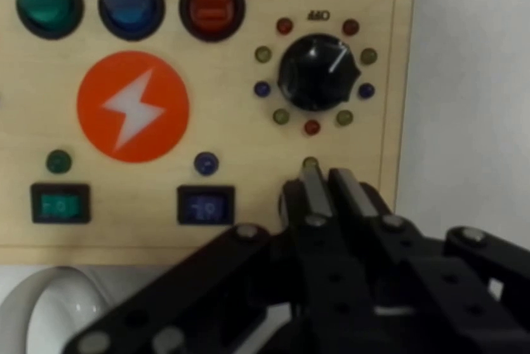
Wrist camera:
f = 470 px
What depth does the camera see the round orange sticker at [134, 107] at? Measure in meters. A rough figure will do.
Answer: approx. 0.16m
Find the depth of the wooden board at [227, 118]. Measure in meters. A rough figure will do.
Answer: approx. 0.17m
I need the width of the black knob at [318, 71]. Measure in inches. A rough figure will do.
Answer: approx. 1in
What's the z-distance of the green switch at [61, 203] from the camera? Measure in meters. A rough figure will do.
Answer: approx. 0.17m
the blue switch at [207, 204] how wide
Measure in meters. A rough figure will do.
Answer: approx. 0.02m
